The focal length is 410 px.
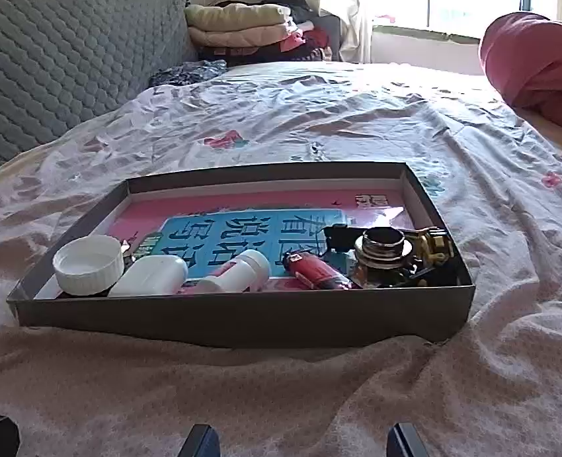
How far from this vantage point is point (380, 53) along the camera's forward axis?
2716 mm

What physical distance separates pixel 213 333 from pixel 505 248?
0.252 meters

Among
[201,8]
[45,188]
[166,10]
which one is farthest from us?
[201,8]

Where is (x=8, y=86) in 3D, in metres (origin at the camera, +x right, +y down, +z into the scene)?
(-0.634, -0.380, 0.769)

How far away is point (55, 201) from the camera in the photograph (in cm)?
46.0

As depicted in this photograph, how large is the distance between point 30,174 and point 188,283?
47.4cm

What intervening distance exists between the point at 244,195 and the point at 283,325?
22.4 cm

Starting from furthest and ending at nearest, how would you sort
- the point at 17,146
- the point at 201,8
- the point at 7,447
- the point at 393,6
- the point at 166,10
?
1. the point at 393,6
2. the point at 201,8
3. the point at 166,10
4. the point at 17,146
5. the point at 7,447

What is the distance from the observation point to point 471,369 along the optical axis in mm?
190

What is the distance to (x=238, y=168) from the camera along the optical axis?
1.393 feet

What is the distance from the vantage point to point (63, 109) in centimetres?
97.0

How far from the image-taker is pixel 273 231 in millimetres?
343

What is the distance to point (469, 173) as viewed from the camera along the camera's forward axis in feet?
1.555

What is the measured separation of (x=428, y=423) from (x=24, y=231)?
1.424 feet

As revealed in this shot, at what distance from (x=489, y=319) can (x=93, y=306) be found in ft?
0.777

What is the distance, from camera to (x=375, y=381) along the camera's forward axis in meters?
0.187

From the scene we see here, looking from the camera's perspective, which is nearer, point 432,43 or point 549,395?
point 549,395

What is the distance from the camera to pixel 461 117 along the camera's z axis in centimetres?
74.5

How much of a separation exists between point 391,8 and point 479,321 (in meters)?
3.550

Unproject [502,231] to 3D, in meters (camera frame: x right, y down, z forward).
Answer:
(0.206, -0.006, 0.342)

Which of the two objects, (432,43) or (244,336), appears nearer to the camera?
(244,336)

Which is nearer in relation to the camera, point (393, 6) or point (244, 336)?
point (244, 336)

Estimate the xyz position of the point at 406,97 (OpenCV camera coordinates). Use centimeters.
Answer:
(26.1, -29.6, 82.7)
